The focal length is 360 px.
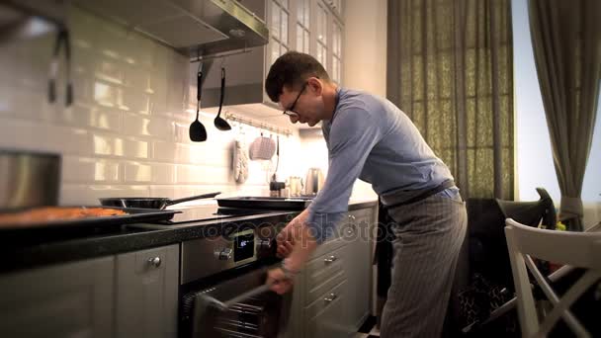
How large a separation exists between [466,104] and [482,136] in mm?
266

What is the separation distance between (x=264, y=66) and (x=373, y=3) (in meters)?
1.73

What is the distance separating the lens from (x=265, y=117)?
2.22 metres

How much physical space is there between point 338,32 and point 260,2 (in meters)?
1.26

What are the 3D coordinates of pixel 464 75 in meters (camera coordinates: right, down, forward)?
(1.19, -0.68, 2.60)

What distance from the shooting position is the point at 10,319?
578 millimetres

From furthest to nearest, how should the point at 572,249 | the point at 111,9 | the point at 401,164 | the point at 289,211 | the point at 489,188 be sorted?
the point at 489,188, the point at 289,211, the point at 401,164, the point at 572,249, the point at 111,9

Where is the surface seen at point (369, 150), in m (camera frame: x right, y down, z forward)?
(0.20, -0.05, 1.03)

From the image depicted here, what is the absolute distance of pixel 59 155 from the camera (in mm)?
539

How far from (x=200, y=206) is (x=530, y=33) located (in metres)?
2.46

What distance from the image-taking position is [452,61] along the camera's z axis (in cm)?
266

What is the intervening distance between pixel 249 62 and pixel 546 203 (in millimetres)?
1850

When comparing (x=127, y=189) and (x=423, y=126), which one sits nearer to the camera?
(x=127, y=189)

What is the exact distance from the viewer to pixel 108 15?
639 mm

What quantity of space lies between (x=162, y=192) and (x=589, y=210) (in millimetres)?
2597

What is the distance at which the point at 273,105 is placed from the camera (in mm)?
1860

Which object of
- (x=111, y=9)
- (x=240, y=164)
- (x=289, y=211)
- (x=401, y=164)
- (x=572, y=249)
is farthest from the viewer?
(x=240, y=164)

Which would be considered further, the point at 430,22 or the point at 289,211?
the point at 430,22

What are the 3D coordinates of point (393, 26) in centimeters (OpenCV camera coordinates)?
(73, -112, 281)

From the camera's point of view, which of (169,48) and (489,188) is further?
(489,188)

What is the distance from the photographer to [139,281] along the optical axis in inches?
31.3

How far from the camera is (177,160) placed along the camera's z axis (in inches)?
65.2

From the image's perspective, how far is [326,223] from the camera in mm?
978
